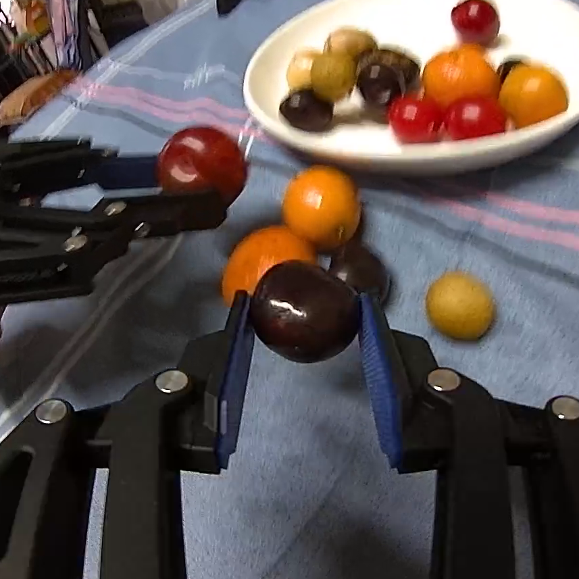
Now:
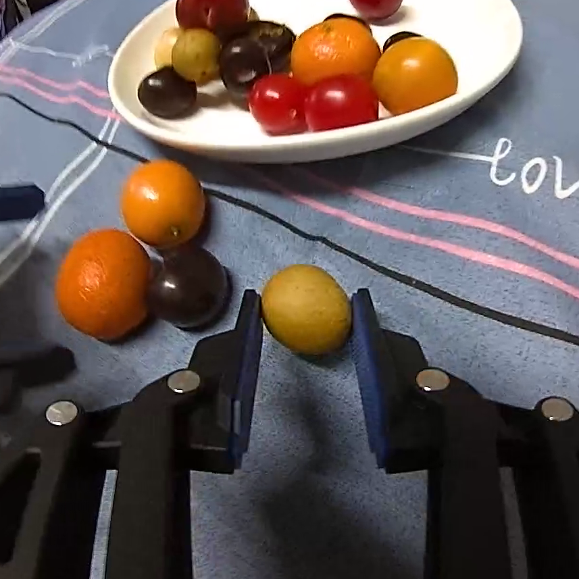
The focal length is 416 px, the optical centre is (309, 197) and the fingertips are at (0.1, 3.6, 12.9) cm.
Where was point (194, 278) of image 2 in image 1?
[363, 269]
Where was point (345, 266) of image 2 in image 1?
[490, 260]
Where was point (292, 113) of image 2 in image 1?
[429, 129]
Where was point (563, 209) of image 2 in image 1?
out of view
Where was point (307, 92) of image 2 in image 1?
[447, 111]
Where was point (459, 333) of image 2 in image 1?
out of view
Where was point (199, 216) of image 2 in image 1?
[357, 218]
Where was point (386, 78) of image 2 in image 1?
[511, 97]
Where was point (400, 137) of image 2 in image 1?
[528, 147]
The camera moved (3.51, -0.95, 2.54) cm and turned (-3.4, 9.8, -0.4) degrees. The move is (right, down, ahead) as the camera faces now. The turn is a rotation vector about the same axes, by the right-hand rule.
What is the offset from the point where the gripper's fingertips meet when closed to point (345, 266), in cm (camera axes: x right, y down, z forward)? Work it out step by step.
Match in image 1: (490, 260)
Lens distortion: too large to triangulate
Estimated depth ~ 15.1 cm
Right of the camera = (x - centre x) * depth / focal length = (345 - 309) * 15.1 / 416 = 1.3 cm
Down from the camera = (y - centre y) * depth / focal length = (266 - 197) * 15.1 / 416 = 2.5 cm
Offset = (right, down, depth) - fingertips = (1.3, 2.5, 15.1) - (0.1, 3.6, 12.9) = (1.2, -1.1, 2.2) cm
Between the fingers? no
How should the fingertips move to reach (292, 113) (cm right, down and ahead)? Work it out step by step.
Match in image 1: (429, 129)
Lens distortion: too large to triangulate
Estimated depth ~ 18.6 cm
Right of the camera = (x - centre x) * depth / focal length = (292 - 309) * 18.6 / 416 = -0.8 cm
Down from the camera = (y - centre y) * depth / focal length = (113 - 197) * 18.6 / 416 = -3.8 cm
Offset = (right, down, depth) - fingertips = (-0.8, -3.8, 18.6) - (0.1, 3.6, 12.9) = (-0.9, -7.4, 5.7) cm
Between the fingers? no
